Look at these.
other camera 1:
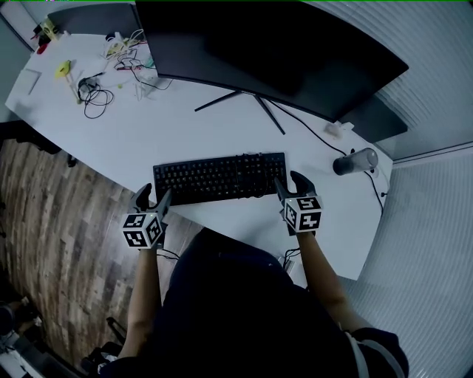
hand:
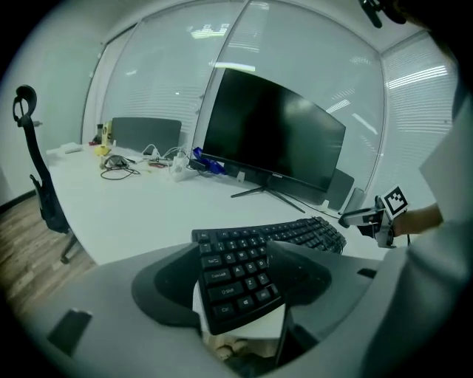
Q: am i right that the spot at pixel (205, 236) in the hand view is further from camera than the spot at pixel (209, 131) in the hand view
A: no
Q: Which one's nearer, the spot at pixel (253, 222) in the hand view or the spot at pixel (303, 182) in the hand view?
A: the spot at pixel (253, 222) in the hand view
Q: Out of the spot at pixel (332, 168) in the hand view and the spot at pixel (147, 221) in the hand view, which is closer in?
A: The spot at pixel (147, 221) in the hand view is nearer the lens.
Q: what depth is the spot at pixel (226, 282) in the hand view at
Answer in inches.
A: Estimated at 4.1 inches.
